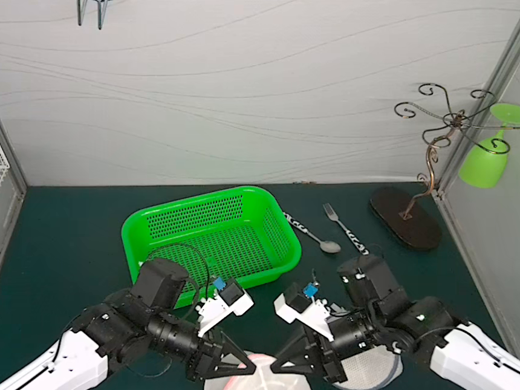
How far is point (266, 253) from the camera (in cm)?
109.1
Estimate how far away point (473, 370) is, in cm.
50.3
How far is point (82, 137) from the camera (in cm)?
114.6
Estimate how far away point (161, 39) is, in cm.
95.4
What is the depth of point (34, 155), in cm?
117.7
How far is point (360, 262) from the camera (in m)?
0.633
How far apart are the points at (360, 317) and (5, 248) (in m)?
0.894
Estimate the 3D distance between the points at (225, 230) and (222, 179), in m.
0.185
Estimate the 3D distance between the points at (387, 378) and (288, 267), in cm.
28.7
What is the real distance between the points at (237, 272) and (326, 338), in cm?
43.8
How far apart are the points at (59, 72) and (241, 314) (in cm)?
71.9
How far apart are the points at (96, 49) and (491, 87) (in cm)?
90.3
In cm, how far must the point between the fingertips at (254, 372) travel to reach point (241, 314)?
9.9
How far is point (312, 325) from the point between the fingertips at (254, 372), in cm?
12.0
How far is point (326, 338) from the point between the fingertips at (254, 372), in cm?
12.2
